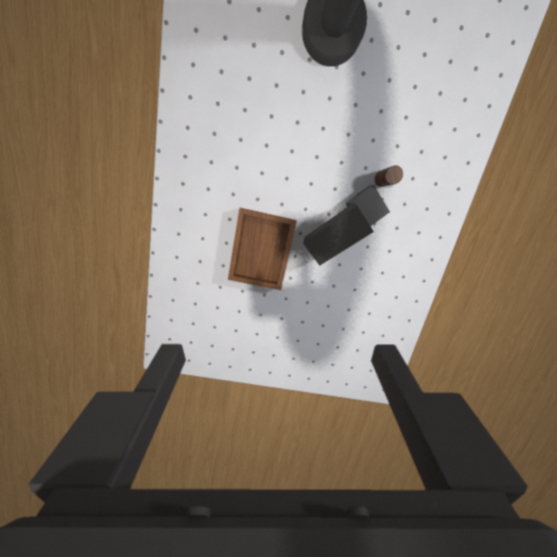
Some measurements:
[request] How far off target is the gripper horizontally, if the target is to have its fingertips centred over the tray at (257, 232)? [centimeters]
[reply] 2.1
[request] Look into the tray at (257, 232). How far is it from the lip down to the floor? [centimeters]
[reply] 1.8
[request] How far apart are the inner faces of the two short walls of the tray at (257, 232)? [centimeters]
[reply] 10.7
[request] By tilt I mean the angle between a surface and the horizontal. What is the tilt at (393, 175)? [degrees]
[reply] 0
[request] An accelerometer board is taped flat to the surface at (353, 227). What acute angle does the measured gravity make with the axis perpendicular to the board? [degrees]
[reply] 14
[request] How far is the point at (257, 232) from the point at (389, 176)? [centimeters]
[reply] 22.6
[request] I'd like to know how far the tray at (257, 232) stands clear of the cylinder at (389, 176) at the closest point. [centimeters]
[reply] 14.7
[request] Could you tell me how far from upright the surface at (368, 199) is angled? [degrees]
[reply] 90
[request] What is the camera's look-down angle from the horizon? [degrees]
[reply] 74
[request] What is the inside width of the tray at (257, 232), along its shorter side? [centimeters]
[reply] 7.8
